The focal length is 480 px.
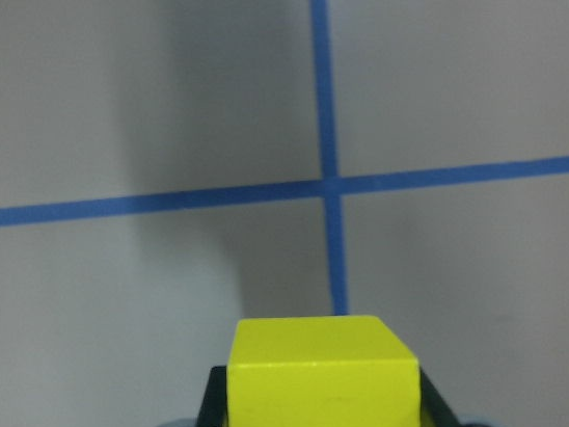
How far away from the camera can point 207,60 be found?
0.258 meters

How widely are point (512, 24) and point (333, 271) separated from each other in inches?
6.68

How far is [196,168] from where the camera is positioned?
10.26 inches

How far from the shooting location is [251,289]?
26.6cm

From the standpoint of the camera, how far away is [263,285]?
267mm

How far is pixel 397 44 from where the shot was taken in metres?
0.266

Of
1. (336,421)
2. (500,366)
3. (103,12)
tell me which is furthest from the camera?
(500,366)

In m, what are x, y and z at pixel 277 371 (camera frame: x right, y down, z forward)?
(-0.002, 0.041, 0.124)

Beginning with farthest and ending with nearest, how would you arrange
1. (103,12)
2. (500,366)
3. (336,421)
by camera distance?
(500,366) > (103,12) > (336,421)

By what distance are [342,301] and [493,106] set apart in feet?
0.454

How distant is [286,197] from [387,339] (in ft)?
0.435

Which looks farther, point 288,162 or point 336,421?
point 288,162

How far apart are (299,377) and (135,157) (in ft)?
0.570

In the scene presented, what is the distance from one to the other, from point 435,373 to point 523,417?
0.061 metres

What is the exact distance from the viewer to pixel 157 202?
0.260 metres

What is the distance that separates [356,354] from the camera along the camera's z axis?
130mm

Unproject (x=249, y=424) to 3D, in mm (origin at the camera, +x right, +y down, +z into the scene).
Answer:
(-9, 55, 124)

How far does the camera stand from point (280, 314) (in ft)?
0.881

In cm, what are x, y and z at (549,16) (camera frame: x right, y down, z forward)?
(14.8, -11.0, 27.2)

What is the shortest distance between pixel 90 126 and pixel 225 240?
0.094 metres

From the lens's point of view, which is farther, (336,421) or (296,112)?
(296,112)

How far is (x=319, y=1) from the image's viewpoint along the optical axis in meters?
0.261
